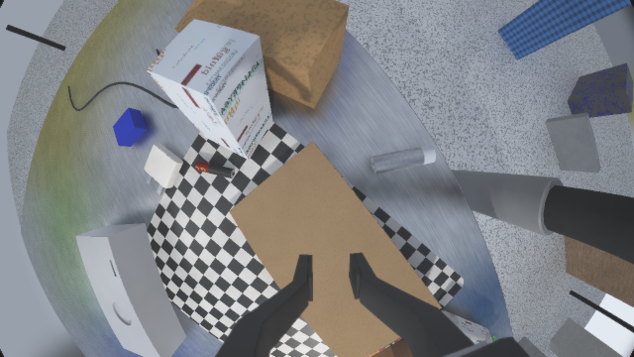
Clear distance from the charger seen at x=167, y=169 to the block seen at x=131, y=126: 35 mm
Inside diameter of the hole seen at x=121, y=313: 37 mm
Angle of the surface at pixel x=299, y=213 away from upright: 74 degrees
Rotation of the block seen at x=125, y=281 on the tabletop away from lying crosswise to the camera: 82 degrees
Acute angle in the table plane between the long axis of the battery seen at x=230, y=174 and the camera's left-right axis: 12 degrees
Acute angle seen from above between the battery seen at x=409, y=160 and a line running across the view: 12 degrees
